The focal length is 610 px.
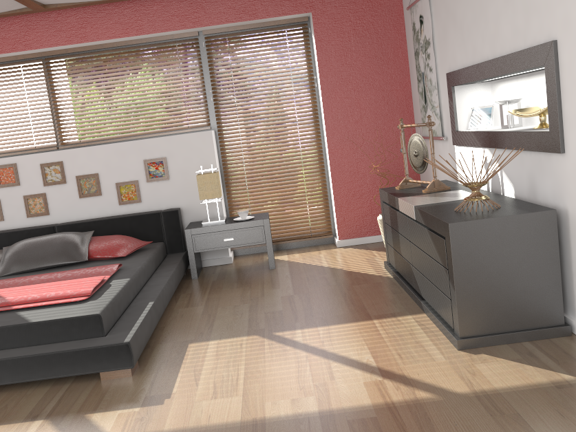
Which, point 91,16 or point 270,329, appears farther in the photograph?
point 91,16

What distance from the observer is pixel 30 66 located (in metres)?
5.43

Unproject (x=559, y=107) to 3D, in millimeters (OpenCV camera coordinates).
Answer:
(1231, -492, 2808)

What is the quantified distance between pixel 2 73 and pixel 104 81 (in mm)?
910

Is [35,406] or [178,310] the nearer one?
[35,406]

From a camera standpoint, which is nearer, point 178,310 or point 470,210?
point 470,210

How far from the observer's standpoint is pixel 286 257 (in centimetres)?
544

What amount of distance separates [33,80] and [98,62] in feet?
2.00

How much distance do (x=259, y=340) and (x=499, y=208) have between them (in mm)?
1446

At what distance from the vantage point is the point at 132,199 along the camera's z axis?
211 inches

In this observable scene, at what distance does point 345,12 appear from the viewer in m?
5.32

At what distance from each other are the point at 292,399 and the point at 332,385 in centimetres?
20

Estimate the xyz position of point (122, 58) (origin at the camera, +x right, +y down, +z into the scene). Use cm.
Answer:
(-150, -143, 546)

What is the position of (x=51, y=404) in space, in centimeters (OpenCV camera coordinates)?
(-112, 89, 285)

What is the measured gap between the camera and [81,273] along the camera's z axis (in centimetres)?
412

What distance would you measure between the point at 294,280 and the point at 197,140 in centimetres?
159

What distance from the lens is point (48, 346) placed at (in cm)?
312

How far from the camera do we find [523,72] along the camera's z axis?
3501 millimetres

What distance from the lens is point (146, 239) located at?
17.2 ft

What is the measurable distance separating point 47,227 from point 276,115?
2252 mm

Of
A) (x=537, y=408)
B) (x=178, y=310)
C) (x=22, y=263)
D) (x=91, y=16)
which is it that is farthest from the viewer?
(x=91, y=16)

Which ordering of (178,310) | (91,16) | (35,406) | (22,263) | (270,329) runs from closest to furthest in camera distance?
(35,406), (270,329), (178,310), (22,263), (91,16)

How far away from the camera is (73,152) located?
17.4 ft
